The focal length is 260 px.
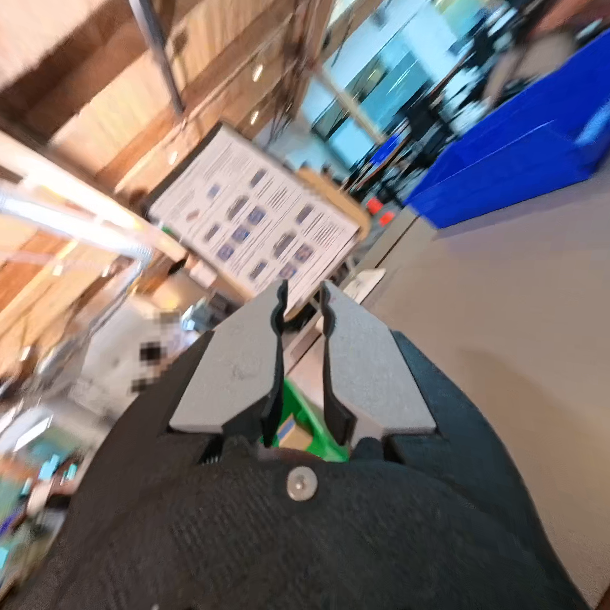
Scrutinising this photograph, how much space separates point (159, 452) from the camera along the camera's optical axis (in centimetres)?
5.8

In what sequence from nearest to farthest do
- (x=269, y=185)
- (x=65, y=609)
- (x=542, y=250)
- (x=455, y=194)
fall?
(x=65, y=609) < (x=542, y=250) < (x=455, y=194) < (x=269, y=185)

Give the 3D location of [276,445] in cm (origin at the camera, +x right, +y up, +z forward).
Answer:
(-4.6, -22.6, 41.2)

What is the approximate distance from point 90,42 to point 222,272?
3.387m

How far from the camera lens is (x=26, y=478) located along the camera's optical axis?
4.440 meters

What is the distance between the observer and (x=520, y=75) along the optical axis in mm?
291

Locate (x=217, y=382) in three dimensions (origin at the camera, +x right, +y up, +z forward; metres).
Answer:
(-0.026, -0.023, 0.075)

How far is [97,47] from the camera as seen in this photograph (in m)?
2.408

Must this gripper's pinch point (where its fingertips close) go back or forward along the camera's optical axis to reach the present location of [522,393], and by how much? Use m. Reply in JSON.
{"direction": "forward", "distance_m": 0.077}

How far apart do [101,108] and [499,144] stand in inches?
158.93

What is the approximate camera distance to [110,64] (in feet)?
8.012

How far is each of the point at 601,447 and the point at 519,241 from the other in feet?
0.931

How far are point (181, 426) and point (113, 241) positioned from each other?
4.363 meters

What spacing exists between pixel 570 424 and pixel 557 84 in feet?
1.828

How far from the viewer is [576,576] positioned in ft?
0.479

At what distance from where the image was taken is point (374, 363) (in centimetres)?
8.1

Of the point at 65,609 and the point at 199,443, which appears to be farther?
the point at 199,443

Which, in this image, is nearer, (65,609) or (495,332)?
(65,609)

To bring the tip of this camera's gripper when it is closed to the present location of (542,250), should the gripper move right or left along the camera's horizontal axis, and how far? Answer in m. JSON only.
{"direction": "right", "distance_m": 0.297}

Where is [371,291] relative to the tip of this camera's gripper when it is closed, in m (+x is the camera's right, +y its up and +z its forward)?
(0.168, 0.019, 0.489)

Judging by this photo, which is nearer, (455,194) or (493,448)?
(493,448)

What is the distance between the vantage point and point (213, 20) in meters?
3.236

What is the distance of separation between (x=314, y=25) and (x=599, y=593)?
677.3 cm

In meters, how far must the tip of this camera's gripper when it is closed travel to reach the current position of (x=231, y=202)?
0.555

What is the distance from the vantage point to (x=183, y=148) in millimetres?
4625

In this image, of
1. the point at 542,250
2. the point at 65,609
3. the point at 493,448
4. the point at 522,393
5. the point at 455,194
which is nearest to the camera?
the point at 65,609

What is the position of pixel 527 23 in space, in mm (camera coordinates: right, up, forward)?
(224, 284, 258)
